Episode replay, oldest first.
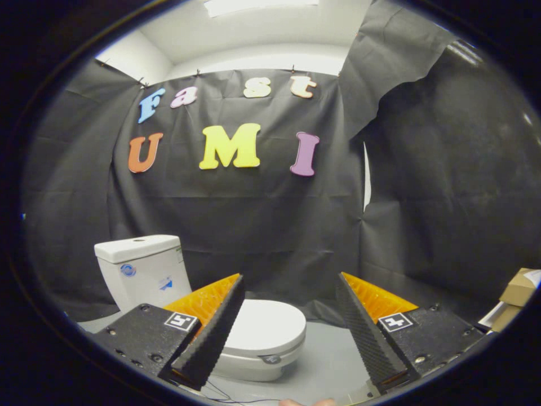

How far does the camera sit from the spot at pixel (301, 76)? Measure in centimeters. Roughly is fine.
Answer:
107 centimeters
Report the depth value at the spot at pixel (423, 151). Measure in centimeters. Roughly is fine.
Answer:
42 centimeters
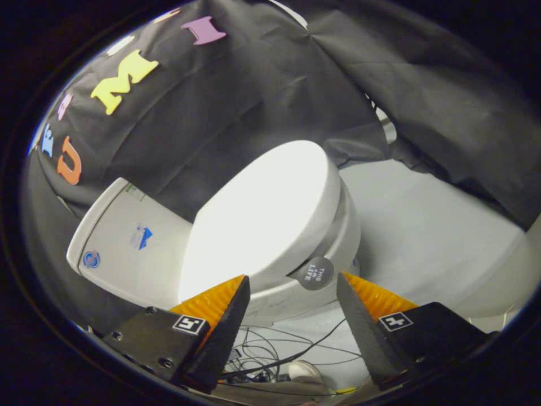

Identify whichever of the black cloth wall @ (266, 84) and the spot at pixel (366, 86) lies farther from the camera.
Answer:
the black cloth wall @ (266, 84)
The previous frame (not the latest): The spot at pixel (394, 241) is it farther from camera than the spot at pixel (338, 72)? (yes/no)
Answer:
no
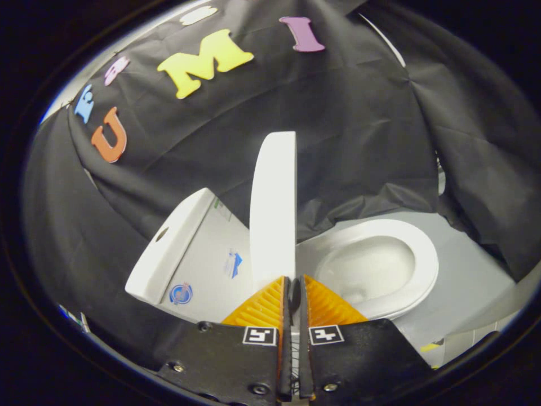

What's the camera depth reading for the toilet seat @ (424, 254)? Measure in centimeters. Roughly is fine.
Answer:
31 centimeters
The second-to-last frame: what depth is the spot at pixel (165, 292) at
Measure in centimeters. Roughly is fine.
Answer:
36 centimeters
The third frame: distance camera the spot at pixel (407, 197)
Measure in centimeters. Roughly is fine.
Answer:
85 centimeters
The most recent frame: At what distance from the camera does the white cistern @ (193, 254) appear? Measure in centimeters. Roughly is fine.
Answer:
34 centimeters
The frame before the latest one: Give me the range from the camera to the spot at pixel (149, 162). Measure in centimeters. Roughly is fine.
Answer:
81 centimeters
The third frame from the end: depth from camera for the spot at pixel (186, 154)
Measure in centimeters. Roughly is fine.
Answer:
108 centimeters
